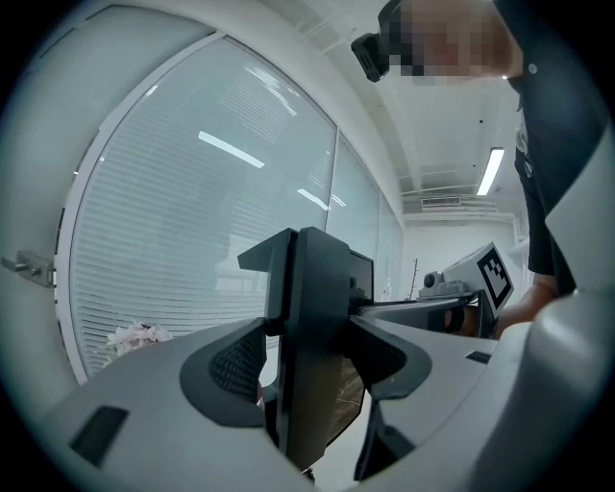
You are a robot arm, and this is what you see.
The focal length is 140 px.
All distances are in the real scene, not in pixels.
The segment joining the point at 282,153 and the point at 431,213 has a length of 377.9 cm.
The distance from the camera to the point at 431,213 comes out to 280.1 cm.
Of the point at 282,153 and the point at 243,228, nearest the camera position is the point at 243,228.
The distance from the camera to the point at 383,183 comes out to 193.5 cm.
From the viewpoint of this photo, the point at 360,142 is 136.5 cm away.
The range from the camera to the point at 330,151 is 96.1 cm.
